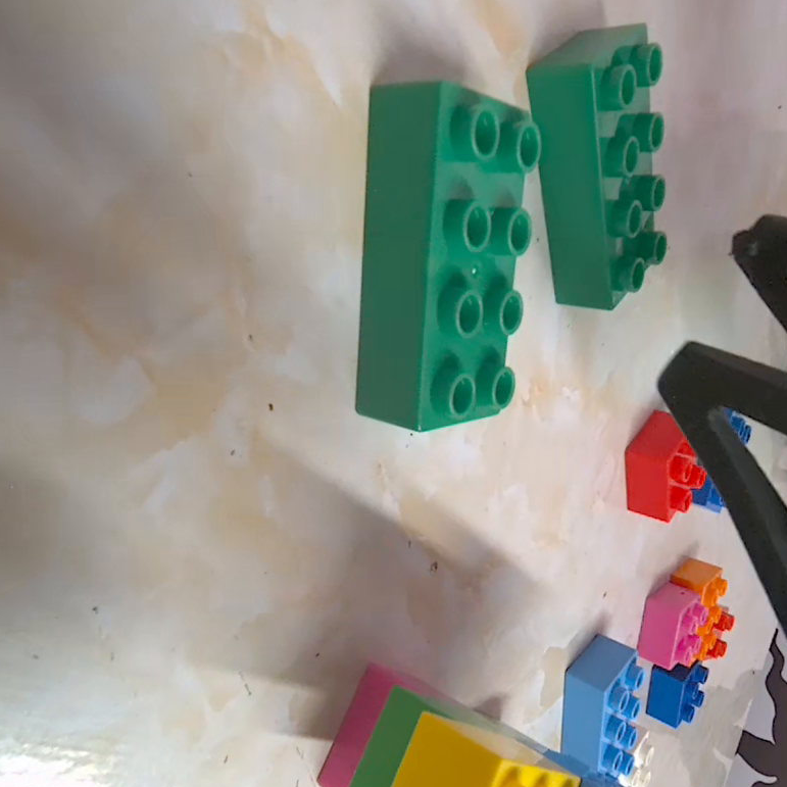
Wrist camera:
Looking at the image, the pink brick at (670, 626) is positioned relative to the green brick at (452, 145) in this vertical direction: down.
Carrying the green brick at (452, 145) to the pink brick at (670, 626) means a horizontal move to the right in the frame.
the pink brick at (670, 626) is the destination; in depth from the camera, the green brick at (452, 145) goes farther
